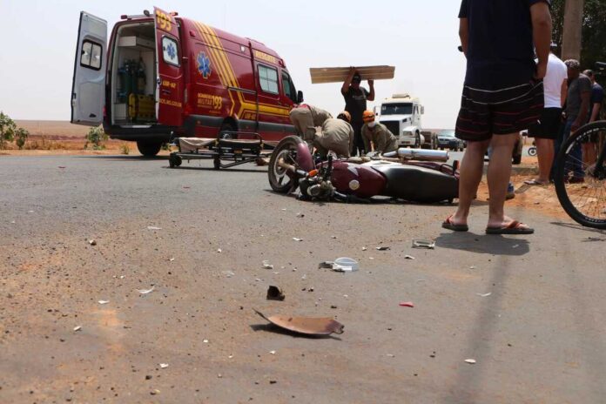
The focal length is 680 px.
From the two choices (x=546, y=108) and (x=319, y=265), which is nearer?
(x=319, y=265)

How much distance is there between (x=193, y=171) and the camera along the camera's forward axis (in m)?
10.2

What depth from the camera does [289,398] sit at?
76.9 inches

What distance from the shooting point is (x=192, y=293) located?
2.98m

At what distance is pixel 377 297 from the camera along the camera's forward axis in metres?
3.09

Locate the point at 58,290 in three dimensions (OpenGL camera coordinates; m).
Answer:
(-1.04, -0.38, -2.90)

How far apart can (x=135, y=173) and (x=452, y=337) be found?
24.7 ft

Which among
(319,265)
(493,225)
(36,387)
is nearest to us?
(36,387)

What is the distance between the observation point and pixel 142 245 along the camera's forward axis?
3.91m

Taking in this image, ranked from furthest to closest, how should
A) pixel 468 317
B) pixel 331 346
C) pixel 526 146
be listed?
pixel 526 146
pixel 468 317
pixel 331 346

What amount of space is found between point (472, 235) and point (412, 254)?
0.88 m

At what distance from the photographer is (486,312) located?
2.93m

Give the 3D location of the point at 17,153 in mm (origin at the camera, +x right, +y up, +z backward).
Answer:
(-6896, 1169, -16516)

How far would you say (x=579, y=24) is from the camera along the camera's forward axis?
10.8m

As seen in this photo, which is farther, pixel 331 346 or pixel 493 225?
pixel 493 225

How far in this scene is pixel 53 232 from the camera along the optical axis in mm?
4199

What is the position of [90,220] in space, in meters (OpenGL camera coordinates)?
(-1.48, -0.13, -4.75)

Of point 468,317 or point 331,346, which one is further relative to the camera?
point 468,317

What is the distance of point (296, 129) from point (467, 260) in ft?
20.0

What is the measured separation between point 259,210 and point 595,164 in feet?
8.88

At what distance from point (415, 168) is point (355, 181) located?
2.04 feet

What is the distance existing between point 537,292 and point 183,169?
27.0ft

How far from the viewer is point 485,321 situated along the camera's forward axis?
279 cm
